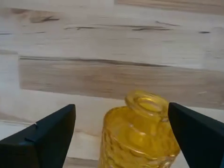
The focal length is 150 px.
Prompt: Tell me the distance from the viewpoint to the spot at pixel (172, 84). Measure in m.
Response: roughly 0.170 m

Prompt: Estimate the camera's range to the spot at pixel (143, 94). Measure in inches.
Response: roughly 6.8 in

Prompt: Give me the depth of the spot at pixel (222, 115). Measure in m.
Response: roughly 0.178 m

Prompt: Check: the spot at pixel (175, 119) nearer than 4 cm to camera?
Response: no

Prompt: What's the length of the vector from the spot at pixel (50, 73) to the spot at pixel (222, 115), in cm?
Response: roughly 20.4 cm

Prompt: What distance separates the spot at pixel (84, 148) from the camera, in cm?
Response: roughly 19.4 cm

